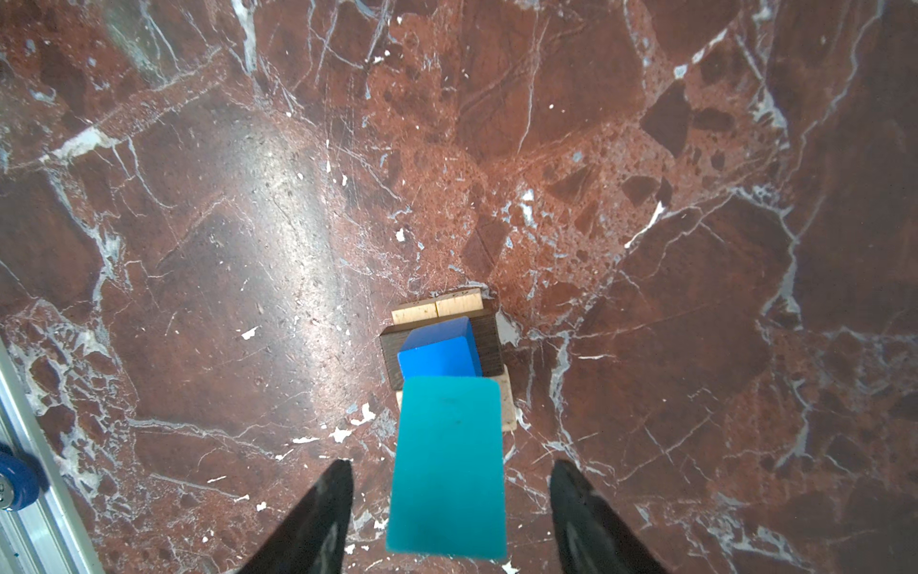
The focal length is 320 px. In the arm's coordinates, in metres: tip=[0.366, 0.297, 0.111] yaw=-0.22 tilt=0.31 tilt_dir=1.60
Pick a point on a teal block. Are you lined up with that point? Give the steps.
Teal block: pixel (447, 467)
Spot straight below the gripper: (443, 474)
Gap right in the picture ~ 0.002 m
Gap up in the picture ~ 0.007 m
Picture right, in the arm's axes = (cos(yaw), sin(yaw)) = (cos(-0.22), sin(-0.22)) = (0.976, -0.218)
Picture up, in the arm's axes = (-sin(yaw), cos(yaw)) = (0.218, 0.976)
Move = gap right * picture right + gap up * picture up = 0.002 * (0.976, -0.218) + 0.007 * (0.218, 0.976) = (0.003, 0.006) m
Goal = tip + move = (0.366, 0.297) + (0.003, 0.006) = (0.369, 0.303) m
Length of the move = sqrt(0.003**2 + 0.006**2) = 0.007 m
Lined up (within 0.02 m)? 0.007 < 0.02, so yes
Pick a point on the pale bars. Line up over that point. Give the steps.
Pale bars: pixel (436, 305)
Spot straight below the gripper: (443, 474)
Gap right in the picture ~ -0.010 m
Gap up in the picture ~ 0.028 m
Picture right, in the arm's axes = (cos(yaw), sin(yaw)) = (cos(-0.22), sin(-0.22)) = (0.976, -0.218)
Picture up, in the arm's axes = (-sin(yaw), cos(yaw)) = (0.218, 0.976)
Move = gap right * picture right + gap up * picture up = -0.010 * (0.976, -0.218) + 0.028 * (0.218, 0.976) = (-0.004, 0.030) m
Goal = tip + move = (0.366, 0.297) + (-0.004, 0.030) = (0.362, 0.327) m
Length of the move = sqrt((-0.004)**2 + 0.030**2) = 0.030 m
Lined up before moving (within 0.02 m)? 0.030 >= 0.02, so no
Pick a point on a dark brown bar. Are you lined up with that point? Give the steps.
Dark brown bar: pixel (489, 342)
Spot straight below the gripper: (443, 474)
Gap right in the picture ~ 0.017 m
Gap up in the picture ~ 0.014 m
Picture right, in the arm's axes = (cos(yaw), sin(yaw)) = (cos(-0.22), sin(-0.22)) = (0.976, -0.218)
Picture up, in the arm's axes = (-sin(yaw), cos(yaw)) = (0.218, 0.976)
Move = gap right * picture right + gap up * picture up = 0.017 * (0.976, -0.218) + 0.014 * (0.218, 0.976) = (0.020, 0.010) m
Goal = tip + move = (0.366, 0.297) + (0.020, 0.010) = (0.386, 0.307) m
Length of the move = sqrt(0.020**2 + 0.010**2) = 0.022 m
Lined up (within 0.02 m)? 0.022 >= 0.02, so no
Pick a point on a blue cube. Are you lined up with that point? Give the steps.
Blue cube: pixel (440, 355)
Spot straight below the gripper: (443, 474)
Gap right in the picture ~ -0.004 m
Gap up in the picture ~ 0.019 m
Picture right, in the arm's axes = (cos(yaw), sin(yaw)) = (cos(-0.22), sin(-0.22)) = (0.976, -0.218)
Picture up, in the arm's axes = (-sin(yaw), cos(yaw)) = (0.218, 0.976)
Move = gap right * picture right + gap up * picture up = -0.004 * (0.976, -0.218) + 0.019 * (0.218, 0.976) = (0.000, 0.019) m
Goal = tip + move = (0.366, 0.297) + (0.000, 0.019) = (0.366, 0.316) m
Length of the move = sqrt(0.000**2 + 0.019**2) = 0.019 m
Lined up (within 0.02 m)? 0.019 < 0.02, so yes
